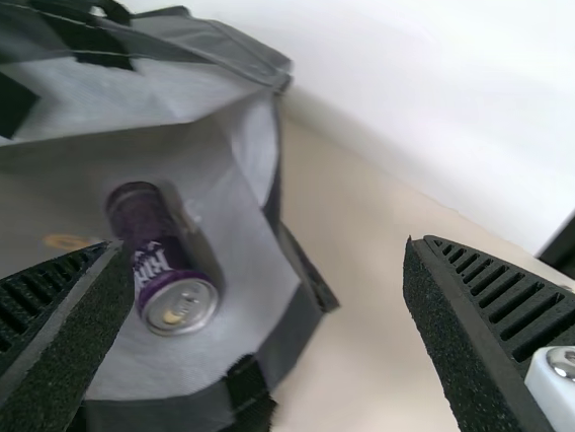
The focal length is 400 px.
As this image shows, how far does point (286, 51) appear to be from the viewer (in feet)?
1.49

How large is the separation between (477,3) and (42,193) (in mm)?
437

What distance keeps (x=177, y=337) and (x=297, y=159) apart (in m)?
0.25

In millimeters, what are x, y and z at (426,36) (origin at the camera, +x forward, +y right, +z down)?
(328, 116, -149)

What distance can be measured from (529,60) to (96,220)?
404mm

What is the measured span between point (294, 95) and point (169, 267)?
11.30 inches

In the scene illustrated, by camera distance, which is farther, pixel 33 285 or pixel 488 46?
pixel 488 46

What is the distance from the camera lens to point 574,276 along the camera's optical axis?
36.8cm

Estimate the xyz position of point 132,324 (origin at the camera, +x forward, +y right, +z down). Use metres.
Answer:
(0.296, -0.116, 0.080)

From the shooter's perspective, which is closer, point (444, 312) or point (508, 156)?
point (444, 312)

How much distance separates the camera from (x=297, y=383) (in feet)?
1.04

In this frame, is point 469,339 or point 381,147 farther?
point 381,147

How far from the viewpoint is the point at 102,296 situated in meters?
0.10

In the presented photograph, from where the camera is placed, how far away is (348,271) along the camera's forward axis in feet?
1.25

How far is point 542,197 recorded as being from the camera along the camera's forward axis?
13.49 inches

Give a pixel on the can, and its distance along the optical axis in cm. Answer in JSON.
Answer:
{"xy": [163, 260], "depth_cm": 30.1}

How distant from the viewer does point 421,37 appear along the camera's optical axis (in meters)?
0.33

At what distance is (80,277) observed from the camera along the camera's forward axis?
0.09 meters
